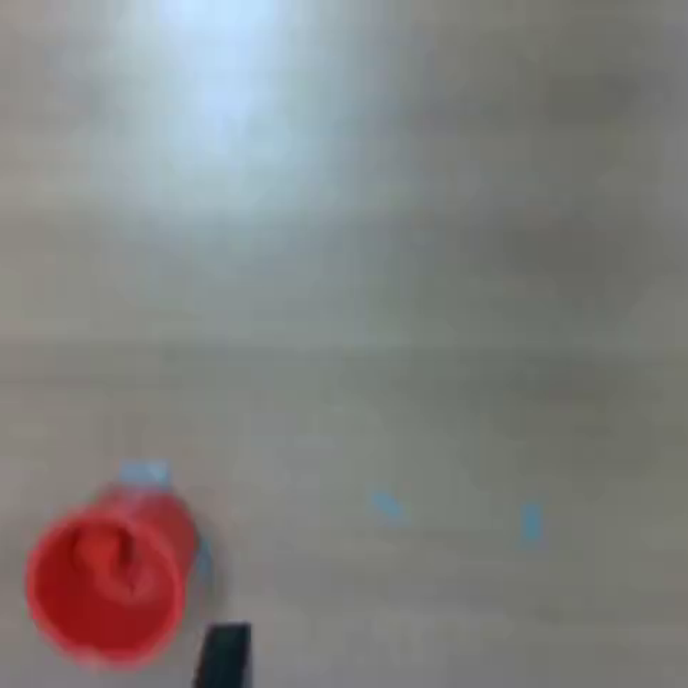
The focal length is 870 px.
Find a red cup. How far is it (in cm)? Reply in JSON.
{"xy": [108, 572], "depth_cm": 58.4}
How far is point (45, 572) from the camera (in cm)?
53.4
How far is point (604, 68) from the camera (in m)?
0.512
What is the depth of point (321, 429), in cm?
56.5
